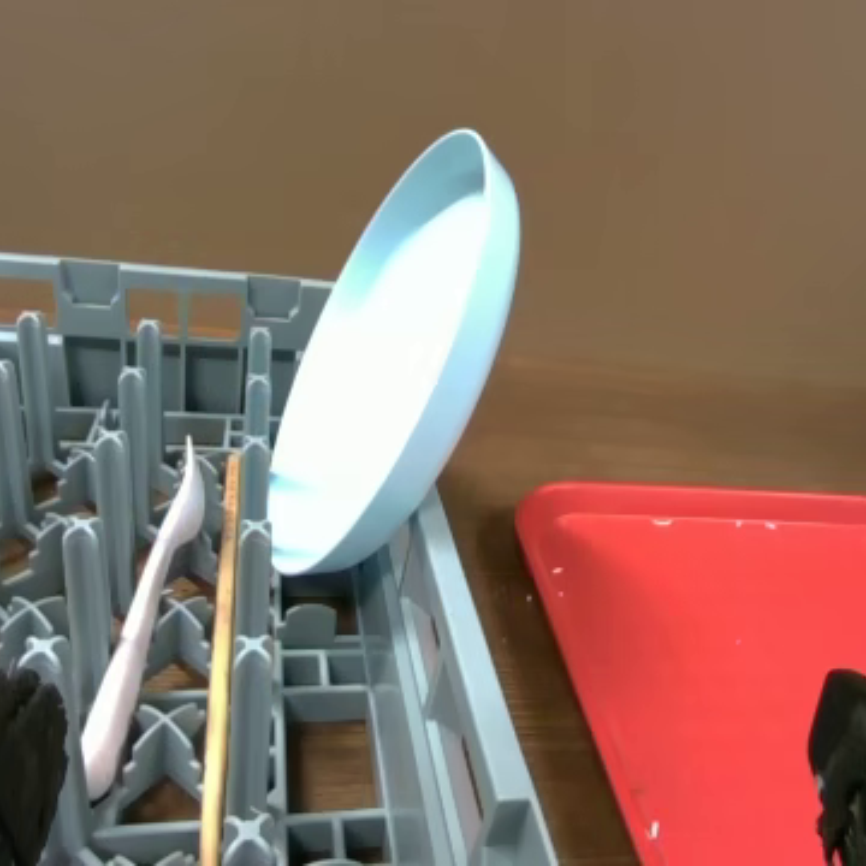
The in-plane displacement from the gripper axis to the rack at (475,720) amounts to 9 mm to the right and 71 mm down.
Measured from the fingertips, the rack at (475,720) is 98 mm away.
